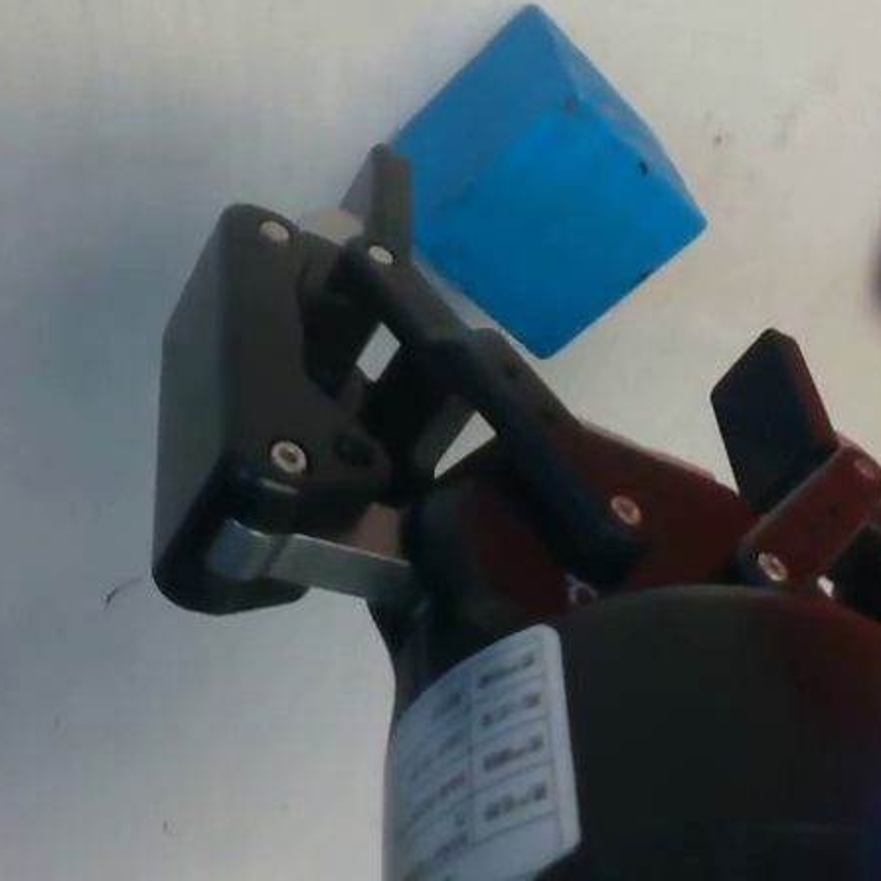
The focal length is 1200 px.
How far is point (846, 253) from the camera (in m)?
0.340
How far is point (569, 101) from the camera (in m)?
0.254
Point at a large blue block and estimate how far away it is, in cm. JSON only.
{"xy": [550, 200], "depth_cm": 26.7}
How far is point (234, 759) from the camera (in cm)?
45.3
